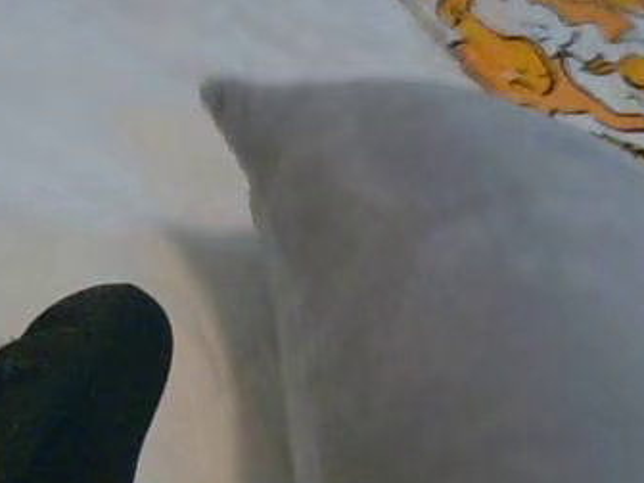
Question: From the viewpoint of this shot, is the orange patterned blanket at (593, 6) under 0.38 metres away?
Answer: No.

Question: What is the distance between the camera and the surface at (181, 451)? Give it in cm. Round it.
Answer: 32 centimetres.

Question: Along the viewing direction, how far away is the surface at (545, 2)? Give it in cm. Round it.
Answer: 92 centimetres.

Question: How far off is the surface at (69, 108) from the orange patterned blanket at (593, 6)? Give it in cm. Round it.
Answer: 71 centimetres.

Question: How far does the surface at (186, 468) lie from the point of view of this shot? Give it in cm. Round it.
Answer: 31 centimetres.

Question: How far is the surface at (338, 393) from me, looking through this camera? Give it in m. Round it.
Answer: 0.25 metres.

